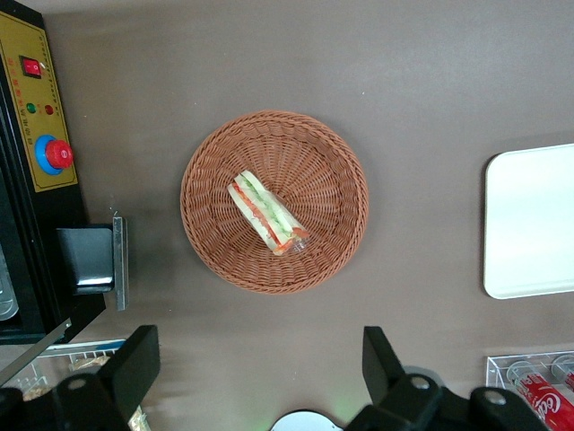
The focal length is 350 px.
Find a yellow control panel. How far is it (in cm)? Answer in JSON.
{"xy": [36, 109], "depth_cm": 48.6}
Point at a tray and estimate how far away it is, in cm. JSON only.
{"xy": [532, 222], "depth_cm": 59.3}
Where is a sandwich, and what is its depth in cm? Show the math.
Location: (268, 212)
Endpoints: (253, 227), (280, 202)
Apparent size = √((280 - 253)² + (227 - 202)²) = 37 px
Actual size ≈ 5.4 cm
Depth = focal length × actual size / apparent size = 350 × 5.4 / 37 = 51.1 cm
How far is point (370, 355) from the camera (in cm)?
13.2
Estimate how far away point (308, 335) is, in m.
0.67
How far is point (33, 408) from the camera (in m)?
0.10
